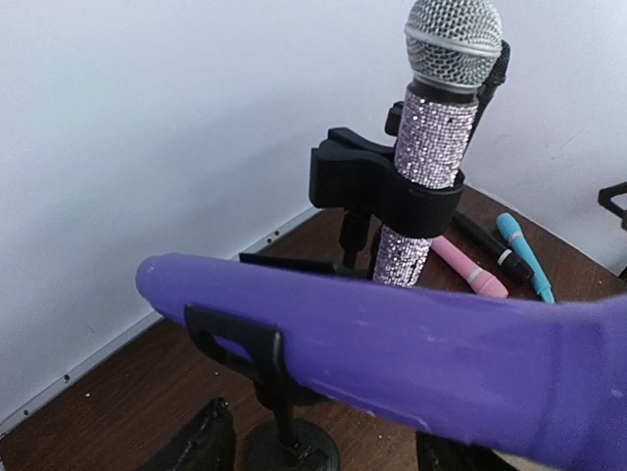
wrist-cam gripper alignment to the glitter-covered microphone @ (x=454, y=34): 5.6 cm to the right / 12.3 cm up.
the glitter-covered microphone @ (x=454, y=34) forward separation from the fingertips along the tool axis: 8.4 cm.
